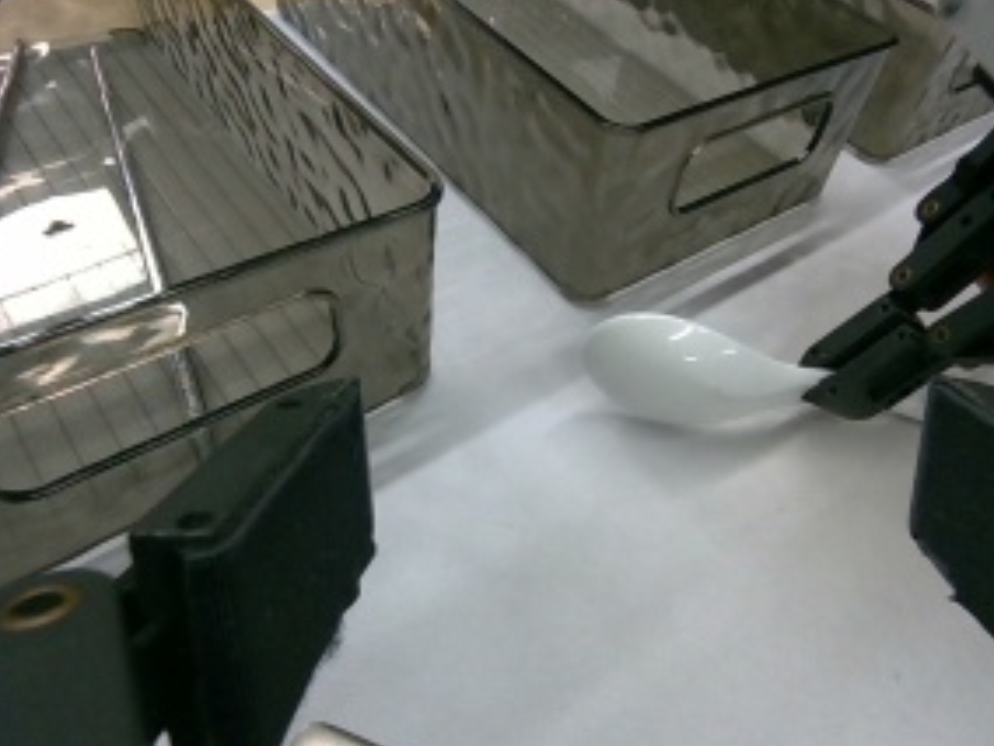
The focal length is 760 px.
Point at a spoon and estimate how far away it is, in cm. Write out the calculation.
Position in the image: (680, 376)
Edges: (584, 346), (793, 405)
Size in the image = sqrt((793 - 584)^2 + (405 - 346)^2) = 217 px
Actual size: about 7.1 cm
Distance = focal length * actual size / size in the image = 760 * 7.1 / 217 = 24.9 cm
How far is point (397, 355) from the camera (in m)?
0.23
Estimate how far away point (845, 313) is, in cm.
30.4
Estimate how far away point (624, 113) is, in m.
0.37
